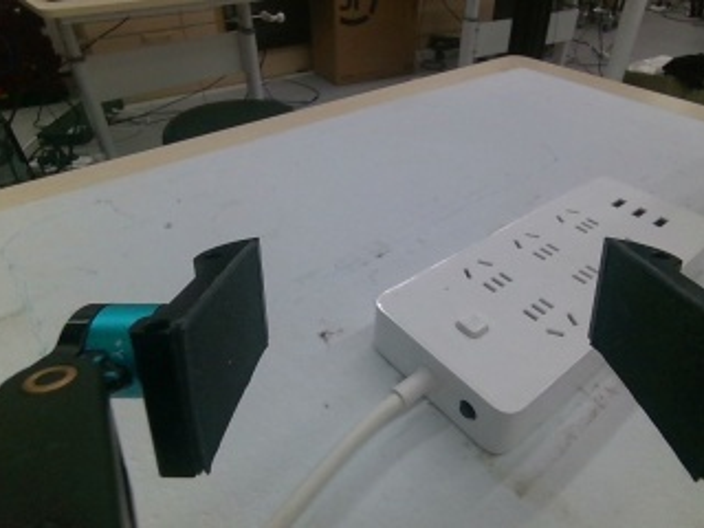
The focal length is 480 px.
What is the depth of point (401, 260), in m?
0.304
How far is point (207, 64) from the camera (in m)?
1.723
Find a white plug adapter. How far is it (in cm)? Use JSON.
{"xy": [485, 320], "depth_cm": 21.9}
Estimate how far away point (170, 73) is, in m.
1.658
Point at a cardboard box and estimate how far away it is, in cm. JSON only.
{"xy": [361, 27], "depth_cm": 247.6}
